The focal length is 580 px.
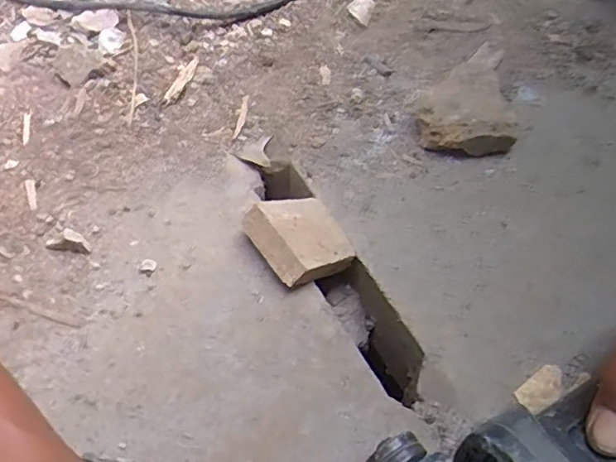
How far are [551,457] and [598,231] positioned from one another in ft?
0.66

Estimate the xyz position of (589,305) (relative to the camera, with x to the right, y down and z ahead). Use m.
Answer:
(0.179, 0.047, 0.365)

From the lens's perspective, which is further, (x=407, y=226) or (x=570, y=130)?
(x=570, y=130)

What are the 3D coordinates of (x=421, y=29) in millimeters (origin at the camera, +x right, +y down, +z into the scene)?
(99, -177, 505)

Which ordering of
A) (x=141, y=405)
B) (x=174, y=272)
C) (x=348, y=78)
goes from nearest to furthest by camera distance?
(x=141, y=405) < (x=174, y=272) < (x=348, y=78)

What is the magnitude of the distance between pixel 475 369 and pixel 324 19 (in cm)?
31.6

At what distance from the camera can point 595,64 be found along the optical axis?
473mm

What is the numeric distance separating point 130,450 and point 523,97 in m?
0.38

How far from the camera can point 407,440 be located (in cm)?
27.6

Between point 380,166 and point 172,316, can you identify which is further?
point 380,166

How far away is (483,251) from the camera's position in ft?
1.27

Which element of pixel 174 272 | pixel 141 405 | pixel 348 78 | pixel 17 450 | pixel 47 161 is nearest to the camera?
pixel 17 450

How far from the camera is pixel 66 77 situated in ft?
1.47

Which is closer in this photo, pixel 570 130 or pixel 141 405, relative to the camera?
pixel 141 405

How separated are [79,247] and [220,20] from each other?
0.750 feet

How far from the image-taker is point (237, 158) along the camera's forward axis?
42.5 cm

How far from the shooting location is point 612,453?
252 mm

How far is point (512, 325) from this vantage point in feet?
1.18

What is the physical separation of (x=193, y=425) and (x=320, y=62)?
297mm

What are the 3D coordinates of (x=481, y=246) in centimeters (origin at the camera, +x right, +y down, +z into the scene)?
(11.7, 1.0, 38.8)

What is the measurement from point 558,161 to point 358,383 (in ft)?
0.76

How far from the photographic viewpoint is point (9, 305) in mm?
358

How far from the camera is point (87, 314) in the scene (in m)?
0.36
